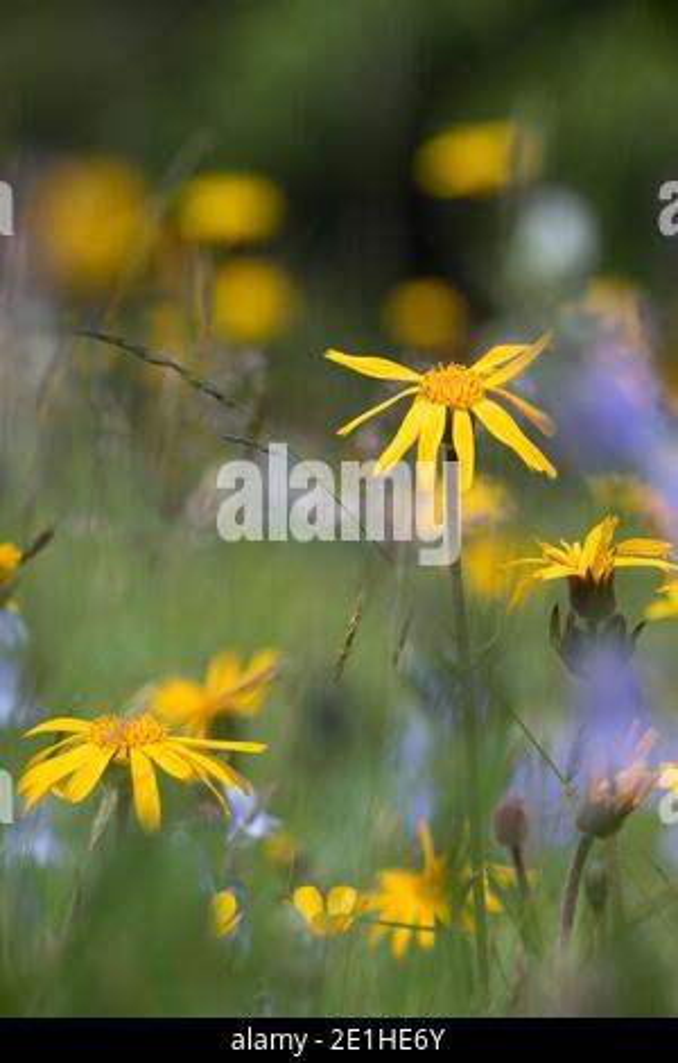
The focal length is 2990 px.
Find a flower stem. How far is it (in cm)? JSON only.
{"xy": [473, 779], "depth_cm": 75.3}
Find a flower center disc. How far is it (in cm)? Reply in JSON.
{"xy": [127, 731], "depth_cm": 75.6}
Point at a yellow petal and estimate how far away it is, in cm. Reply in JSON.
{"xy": [218, 745], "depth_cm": 74.0}
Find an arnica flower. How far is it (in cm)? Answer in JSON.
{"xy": [132, 756], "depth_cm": 74.2}
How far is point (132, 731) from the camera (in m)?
0.755
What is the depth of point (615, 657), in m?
0.753
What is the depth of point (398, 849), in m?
0.888
